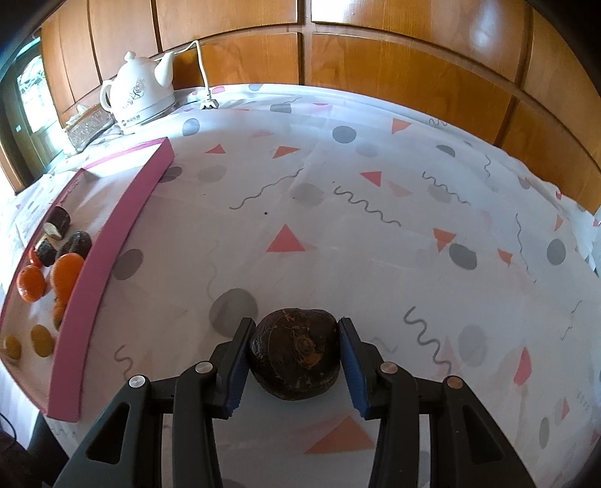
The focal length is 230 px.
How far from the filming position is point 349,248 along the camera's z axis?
0.534ft

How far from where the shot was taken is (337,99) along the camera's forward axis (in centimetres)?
30.5

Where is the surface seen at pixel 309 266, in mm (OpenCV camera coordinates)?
(9, 3, 153)

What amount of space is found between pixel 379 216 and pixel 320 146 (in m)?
0.123

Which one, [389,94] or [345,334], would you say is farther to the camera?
[389,94]

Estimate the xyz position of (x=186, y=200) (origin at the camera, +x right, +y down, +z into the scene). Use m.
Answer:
(-0.100, -0.057, 0.192)

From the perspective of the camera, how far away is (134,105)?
29.7 cm

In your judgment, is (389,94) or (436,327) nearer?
(436,327)

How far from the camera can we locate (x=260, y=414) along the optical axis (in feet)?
0.327

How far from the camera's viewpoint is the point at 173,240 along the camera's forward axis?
0.540 ft

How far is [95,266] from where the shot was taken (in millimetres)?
123

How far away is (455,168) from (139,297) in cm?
34.7

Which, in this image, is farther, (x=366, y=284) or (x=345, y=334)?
(x=366, y=284)

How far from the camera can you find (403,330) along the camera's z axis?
12.8cm

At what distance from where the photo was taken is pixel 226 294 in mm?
140

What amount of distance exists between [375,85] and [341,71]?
0.063m

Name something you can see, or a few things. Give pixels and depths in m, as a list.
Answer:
- tray (113, 240): 0.143 m

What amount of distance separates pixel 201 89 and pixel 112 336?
20.32 inches
